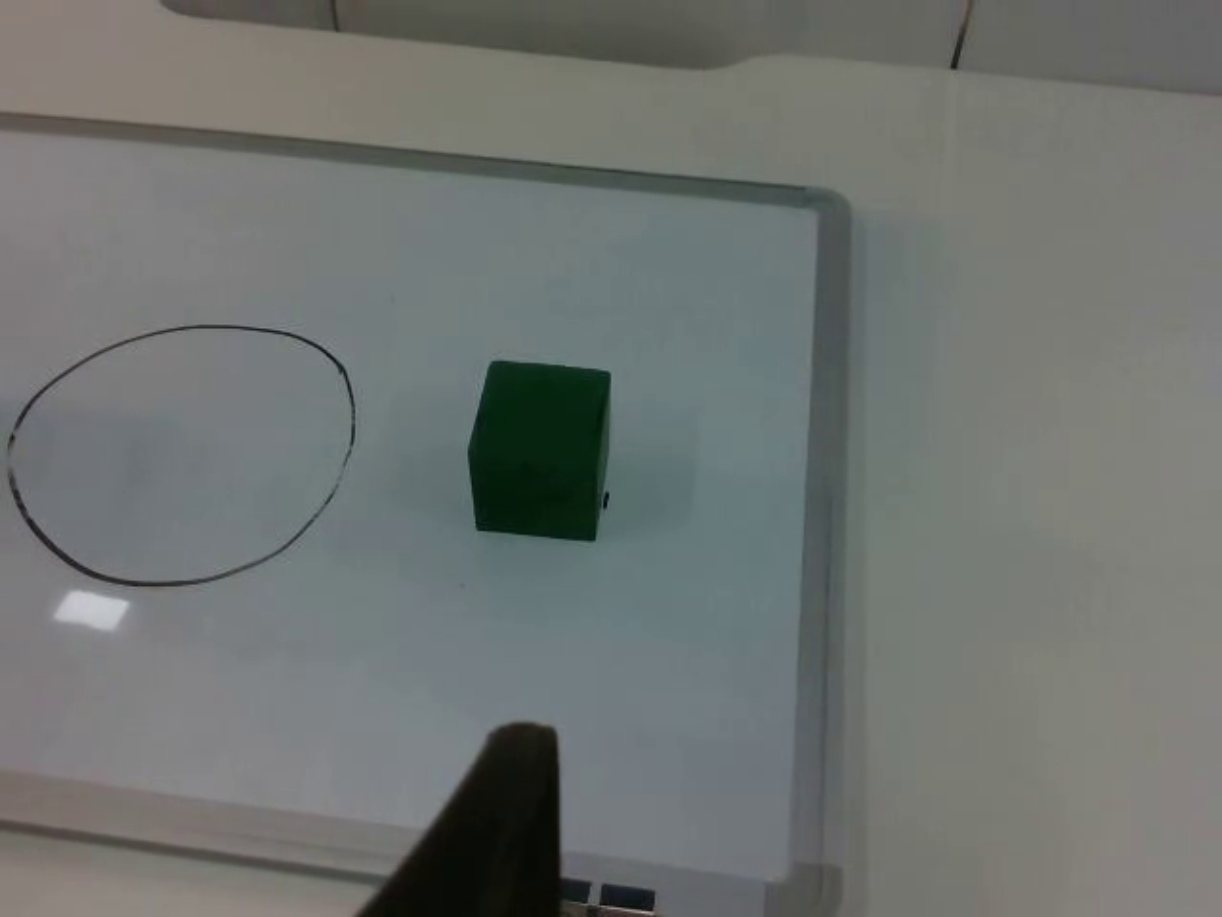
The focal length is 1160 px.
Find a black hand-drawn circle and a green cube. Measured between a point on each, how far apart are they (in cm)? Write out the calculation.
Black hand-drawn circle: pixel (180, 329), depth ≈ 54.7 cm
Green cube: pixel (537, 453), depth ≈ 43.0 cm
Gap in the image plane ≈ 18.4 cm
Depth gap = 54.7 - 43.0 = 11.7 cm
Total distance = sqrt(gap in the image plane^2 + depth gap^2) = sqrt(18.4^2 + 11.7^2) = 21.8 cm
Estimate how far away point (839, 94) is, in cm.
68.5
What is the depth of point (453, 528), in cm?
47.0
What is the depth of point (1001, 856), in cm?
38.9
